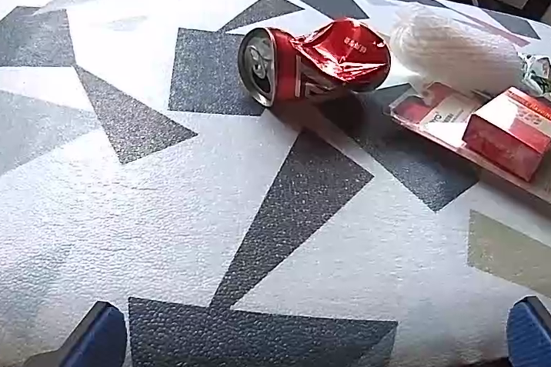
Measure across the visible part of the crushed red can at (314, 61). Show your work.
True span ≈ 10.9 cm
Opposite edges: (239, 71), (390, 52)
Span in the image = sqrt((390 - 239)^2 + (71 - 52)^2) = 152 px
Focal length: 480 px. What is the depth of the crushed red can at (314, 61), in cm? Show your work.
Distance = focal length * true span / span in the image = 480 * 10.9 / 152 = 34.4 cm
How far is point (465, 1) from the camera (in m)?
1.13
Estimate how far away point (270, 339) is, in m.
0.19
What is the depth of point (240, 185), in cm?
26.3
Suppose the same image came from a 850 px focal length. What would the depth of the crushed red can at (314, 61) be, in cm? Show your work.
Distance = focal length * true span / span in the image = 850 * 10.9 / 152 = 61.0 cm
